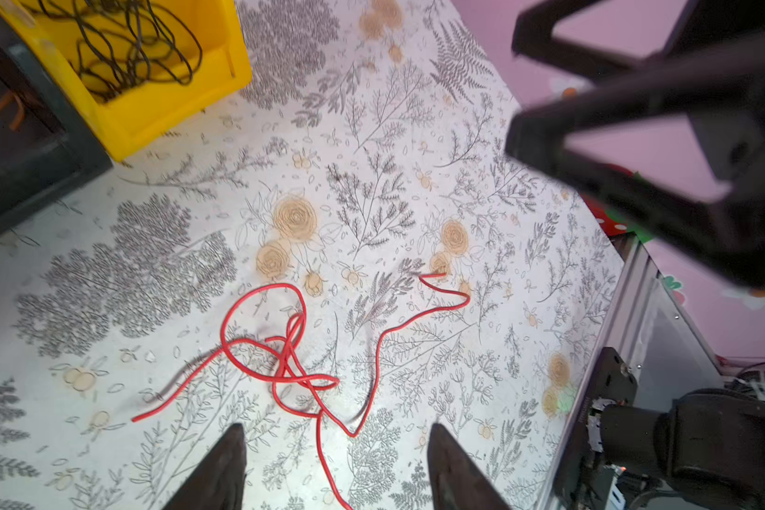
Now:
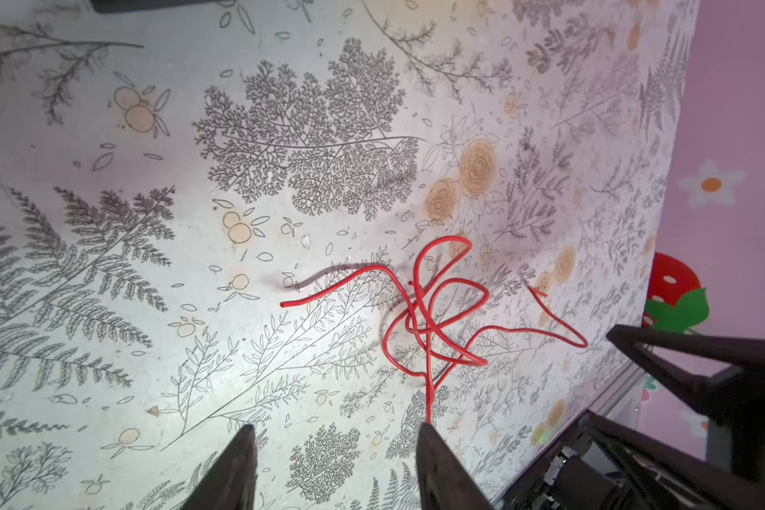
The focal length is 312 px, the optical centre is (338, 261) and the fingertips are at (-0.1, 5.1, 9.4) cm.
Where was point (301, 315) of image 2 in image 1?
[175, 418]
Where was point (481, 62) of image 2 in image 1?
[250, 152]
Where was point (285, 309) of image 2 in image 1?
[151, 420]
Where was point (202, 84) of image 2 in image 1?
[10, 298]
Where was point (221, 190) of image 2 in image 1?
[54, 359]
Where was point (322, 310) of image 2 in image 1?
[195, 404]
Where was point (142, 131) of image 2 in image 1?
out of view
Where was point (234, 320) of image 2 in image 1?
[108, 453]
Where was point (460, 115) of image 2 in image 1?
[253, 194]
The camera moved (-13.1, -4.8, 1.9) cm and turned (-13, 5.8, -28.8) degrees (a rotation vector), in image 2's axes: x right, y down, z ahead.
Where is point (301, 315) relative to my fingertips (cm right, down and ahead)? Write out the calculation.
In image 1: (175, 418)
Lens distortion: small
Without the rotation = (175, 418) rotated by (13, -5.8, 28.8) degrees = (103, 244)
Parallax in x = 103 − 301 = -198 px
Pixels from centre = 103 − 338 = -235 px
Depth = (focal length × move right − pixels from centre × move ahead) / parallax = (312 × (-13.1) − (-235) × 1.9) / (-198) = (-4087.2 − (-446.5)) / (-198) = -3640.7 / (-198) = 18.4 cm
Right of the camera ≈ -2.2 cm
Down from the camera ≈ 3.0 cm
Offset = (right, down, depth) − fingertips = (-2.2, 3.0, 18.4) − (-0.1, 5.1, 9.4) = (-2.1, -2.1, 9.0) cm
If I closed now, would that point be between the fingertips? no
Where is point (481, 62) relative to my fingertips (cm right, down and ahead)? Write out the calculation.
In image 1: (250, 152)
Lens distortion: small
Without the rotation = (250, 152) rotated by (13, -5.8, 28.8) degrees = (296, 19)
Parallax in x = 296 − 481 = -185 px
Pixels from centre = 296 − 338 = -42 px
Depth = (focal length × move right − pixels from centre × move ahead) / parallax = (312 × (-13.1) − (-42) × 1.9) / (-185) = (-4087.2 − (-79.8)) / (-185) = -4007.4 / (-185) = 21.7 cm
Right of the camera ≈ 10.0 cm
Down from the camera ≈ -13.0 cm
Offset = (right, down, depth) − fingertips = (10.0, -13.0, 21.7) − (-0.1, 5.1, 9.4) = (10.1, -18.1, 12.3) cm
If I closed now, would that point be between the fingertips? no
